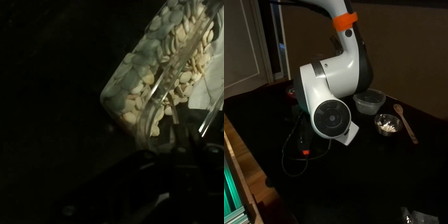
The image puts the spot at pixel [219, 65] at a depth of 38 cm.
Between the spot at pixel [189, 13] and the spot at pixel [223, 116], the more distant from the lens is the spot at pixel [223, 116].
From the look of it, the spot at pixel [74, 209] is 9 cm from the camera.
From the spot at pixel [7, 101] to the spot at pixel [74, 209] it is 9 cm.
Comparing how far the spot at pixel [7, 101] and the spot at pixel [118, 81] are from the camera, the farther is the spot at pixel [118, 81].
